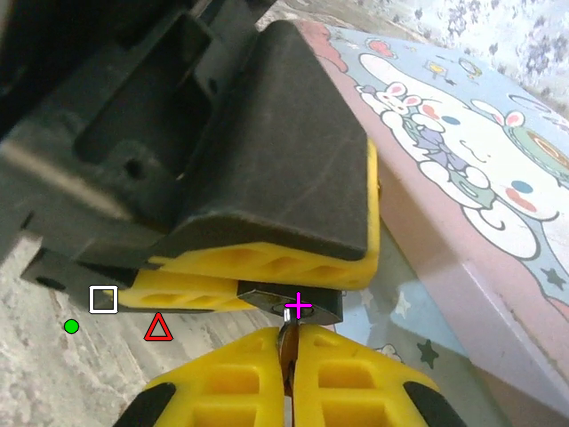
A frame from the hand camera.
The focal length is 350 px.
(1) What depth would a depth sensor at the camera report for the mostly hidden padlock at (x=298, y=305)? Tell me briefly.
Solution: Depth: 86 millimeters.
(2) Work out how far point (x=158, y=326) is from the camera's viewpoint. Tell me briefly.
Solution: It's 126 millimeters away.
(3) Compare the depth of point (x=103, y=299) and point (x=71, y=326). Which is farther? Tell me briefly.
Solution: Point (x=71, y=326), it's more distant.
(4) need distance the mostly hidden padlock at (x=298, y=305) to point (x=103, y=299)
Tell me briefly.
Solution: Just about 44 millimeters.
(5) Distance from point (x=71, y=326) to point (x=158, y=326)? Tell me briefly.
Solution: Just about 28 millimeters.
